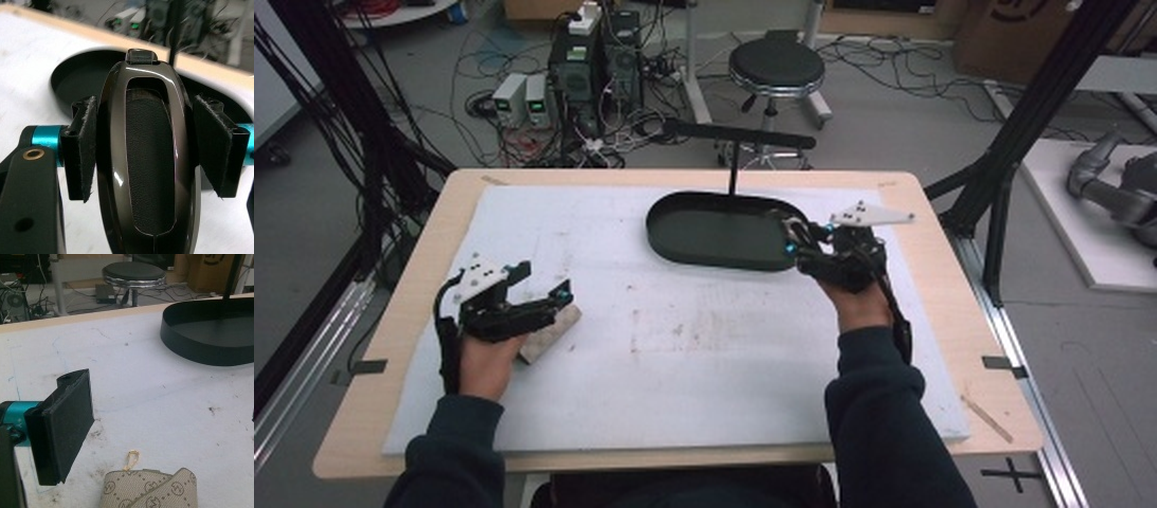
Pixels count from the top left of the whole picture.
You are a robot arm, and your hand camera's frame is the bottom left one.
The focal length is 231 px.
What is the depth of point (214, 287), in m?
2.657
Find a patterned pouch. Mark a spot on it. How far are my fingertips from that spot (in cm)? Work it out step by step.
Where the fingertips would meet: at (173, 396), depth ≈ 11.4 cm
Patterned pouch: at (151, 487), depth ≈ 14.5 cm
Ahead = object depth - fingertip depth = 14.5 - 11.4 = 3.1 cm
Right of the fingertips ≈ -1.1 cm
Down from the fingertips ≈ 6.0 cm
Straight-line distance = sqrt(ahead^2 + right^2 + down^2) = sqrt(3.1^2 + (-1.1)^2 + 6.0^2) = 6.8 cm
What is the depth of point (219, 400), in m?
0.253
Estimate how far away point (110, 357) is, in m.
0.302
